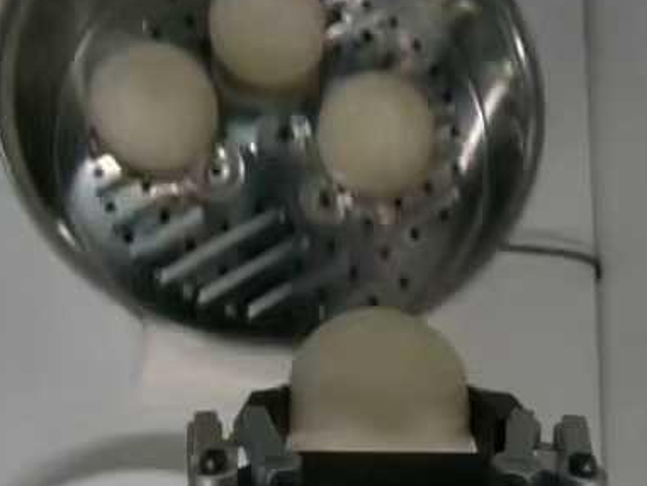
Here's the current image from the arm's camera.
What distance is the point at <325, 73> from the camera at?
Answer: 0.384 metres
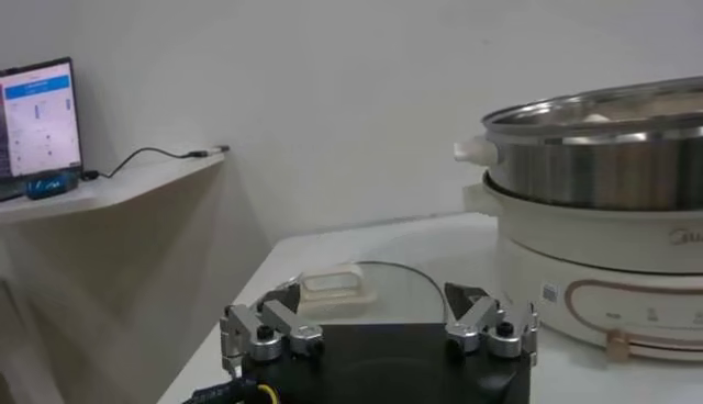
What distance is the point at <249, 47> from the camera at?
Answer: 0.704 metres
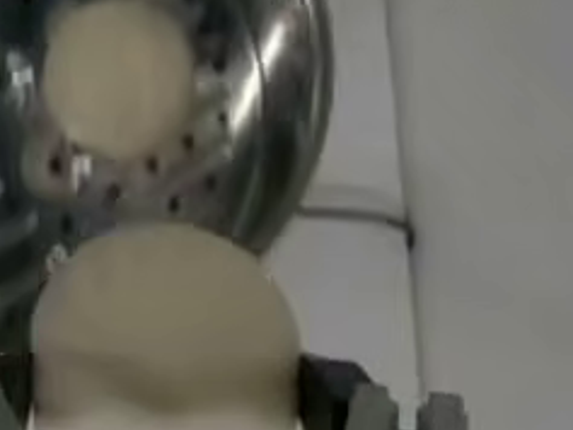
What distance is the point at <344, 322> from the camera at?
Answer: 0.585 metres
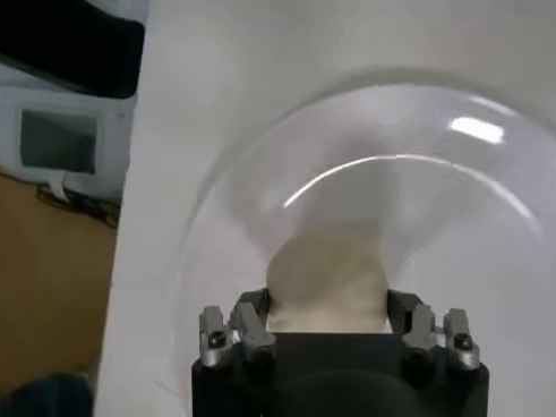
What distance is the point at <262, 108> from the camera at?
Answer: 0.279 metres
